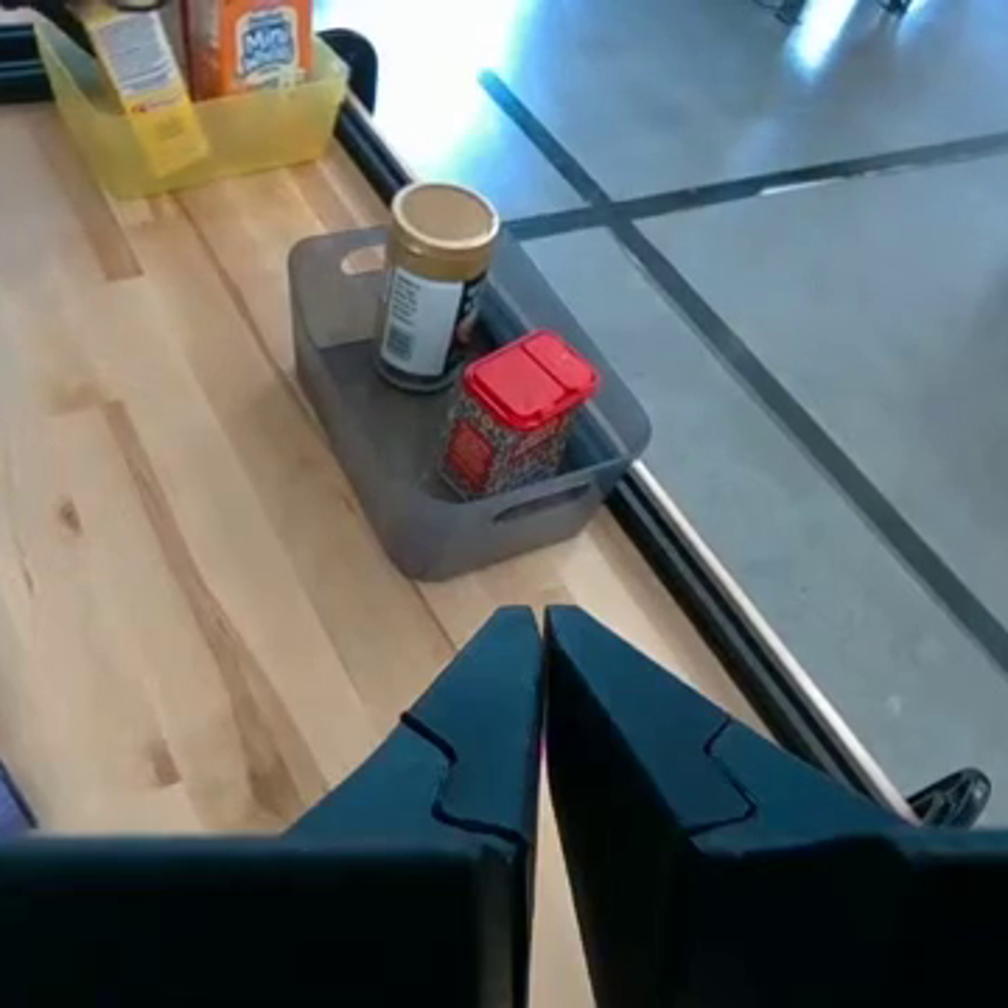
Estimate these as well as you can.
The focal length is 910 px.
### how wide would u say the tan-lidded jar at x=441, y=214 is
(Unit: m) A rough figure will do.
The breadth of the tan-lidded jar at x=441, y=214 is about 0.05 m.

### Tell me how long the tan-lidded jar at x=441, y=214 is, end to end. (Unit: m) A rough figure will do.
The maximum extent of the tan-lidded jar at x=441, y=214 is roughly 0.12 m.

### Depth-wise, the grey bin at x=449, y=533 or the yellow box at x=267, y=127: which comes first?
The grey bin at x=449, y=533 and the yellow box at x=267, y=127 differ in depth, and the closer of them is the grey bin.

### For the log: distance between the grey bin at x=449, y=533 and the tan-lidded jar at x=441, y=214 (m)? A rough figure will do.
Going straight from the grey bin at x=449, y=533 to the tan-lidded jar at x=441, y=214 covers 0.17 m.

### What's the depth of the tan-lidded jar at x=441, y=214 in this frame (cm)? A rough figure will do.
From where the picture was taken, the tan-lidded jar at x=441, y=214 is about 49 cm away.

